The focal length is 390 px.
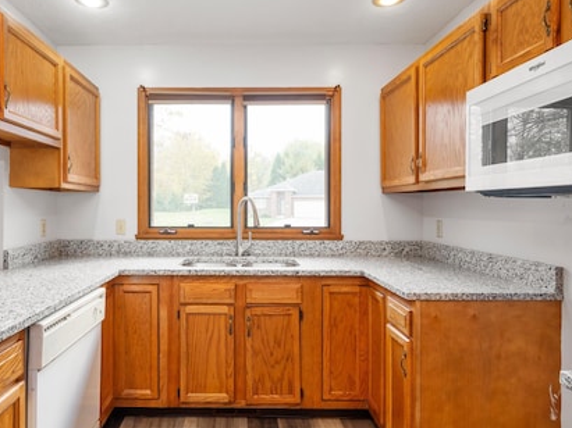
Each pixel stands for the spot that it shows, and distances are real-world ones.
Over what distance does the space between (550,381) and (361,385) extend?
0.93m

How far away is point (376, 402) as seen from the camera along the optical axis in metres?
2.27

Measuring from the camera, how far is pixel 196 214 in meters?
2.87

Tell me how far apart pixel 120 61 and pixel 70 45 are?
38 cm

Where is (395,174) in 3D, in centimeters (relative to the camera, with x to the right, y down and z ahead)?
(70, -27, 272)

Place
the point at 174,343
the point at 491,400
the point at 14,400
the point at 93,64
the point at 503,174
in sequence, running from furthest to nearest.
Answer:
1. the point at 93,64
2. the point at 174,343
3. the point at 491,400
4. the point at 503,174
5. the point at 14,400

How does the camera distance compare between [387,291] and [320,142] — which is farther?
[320,142]

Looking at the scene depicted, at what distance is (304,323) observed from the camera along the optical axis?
2.37 metres

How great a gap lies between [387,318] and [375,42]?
6.37 feet

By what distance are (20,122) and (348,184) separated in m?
2.11

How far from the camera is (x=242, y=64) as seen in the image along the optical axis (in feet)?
9.31

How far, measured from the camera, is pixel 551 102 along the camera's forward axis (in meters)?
1.33

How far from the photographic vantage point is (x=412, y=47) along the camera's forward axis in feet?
9.74

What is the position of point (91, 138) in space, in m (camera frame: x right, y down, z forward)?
(-1.34, -0.52, 2.54)

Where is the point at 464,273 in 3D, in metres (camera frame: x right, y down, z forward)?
(0.96, 0.32, 2.34)

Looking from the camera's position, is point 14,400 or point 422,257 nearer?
point 14,400

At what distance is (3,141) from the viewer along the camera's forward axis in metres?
2.01

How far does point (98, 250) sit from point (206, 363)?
3.77 ft

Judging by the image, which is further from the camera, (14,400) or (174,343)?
(174,343)

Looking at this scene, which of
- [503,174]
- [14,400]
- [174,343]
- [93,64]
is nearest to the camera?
[14,400]

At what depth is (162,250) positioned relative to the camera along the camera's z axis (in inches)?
109

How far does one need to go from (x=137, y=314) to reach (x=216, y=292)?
0.48 meters

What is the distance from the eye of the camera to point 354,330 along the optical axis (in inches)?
94.2
